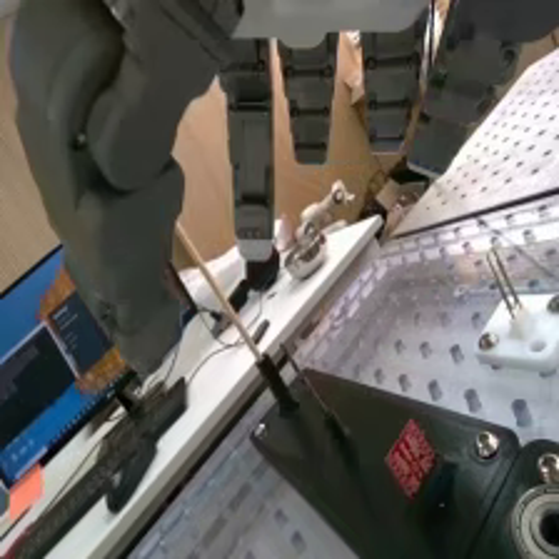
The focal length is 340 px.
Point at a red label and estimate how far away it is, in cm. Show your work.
Position in the image: (410, 457)
Edges: (394, 447), (429, 471)
Apparent span = √((429 − 394)² + (471 − 447)²) = 42 px
Real span ≈ 1.9 cm
Distance = focal length × real span ÷ apparent span = 340 × 1.9 ÷ 42 = 15.4 cm
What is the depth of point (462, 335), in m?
0.217
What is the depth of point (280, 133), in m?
2.896
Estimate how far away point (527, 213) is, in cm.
26.1
